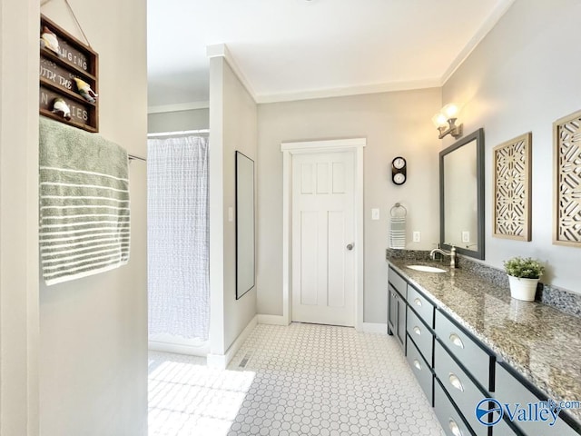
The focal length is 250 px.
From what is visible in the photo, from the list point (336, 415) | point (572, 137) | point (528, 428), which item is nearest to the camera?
point (528, 428)

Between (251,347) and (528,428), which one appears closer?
(528,428)

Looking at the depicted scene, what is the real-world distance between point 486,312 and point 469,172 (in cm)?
123

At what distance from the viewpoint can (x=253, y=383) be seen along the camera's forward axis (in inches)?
72.9

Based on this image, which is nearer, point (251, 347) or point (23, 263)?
point (23, 263)

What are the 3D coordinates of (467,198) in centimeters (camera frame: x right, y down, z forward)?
(141, -16, 201)

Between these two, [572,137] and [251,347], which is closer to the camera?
[572,137]

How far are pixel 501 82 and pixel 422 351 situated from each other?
71.7 inches

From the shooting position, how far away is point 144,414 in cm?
121

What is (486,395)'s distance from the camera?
100cm

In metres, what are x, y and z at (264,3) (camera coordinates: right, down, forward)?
(-0.17, -1.38, 1.62)

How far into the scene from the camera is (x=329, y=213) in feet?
9.27

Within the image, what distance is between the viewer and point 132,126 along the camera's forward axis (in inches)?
44.4

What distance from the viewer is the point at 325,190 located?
282 cm

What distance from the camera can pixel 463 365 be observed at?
1.16 meters

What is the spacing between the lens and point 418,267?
2.20 m

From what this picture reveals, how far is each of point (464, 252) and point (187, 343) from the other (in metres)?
2.50

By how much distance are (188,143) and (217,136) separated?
1.03 feet

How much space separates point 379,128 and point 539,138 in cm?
143

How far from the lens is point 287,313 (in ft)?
9.16

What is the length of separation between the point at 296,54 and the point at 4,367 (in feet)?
7.94

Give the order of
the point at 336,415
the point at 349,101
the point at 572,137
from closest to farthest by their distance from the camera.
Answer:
the point at 572,137 → the point at 336,415 → the point at 349,101

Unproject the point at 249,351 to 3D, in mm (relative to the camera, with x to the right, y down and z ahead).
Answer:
(-372, 1205, 2273)
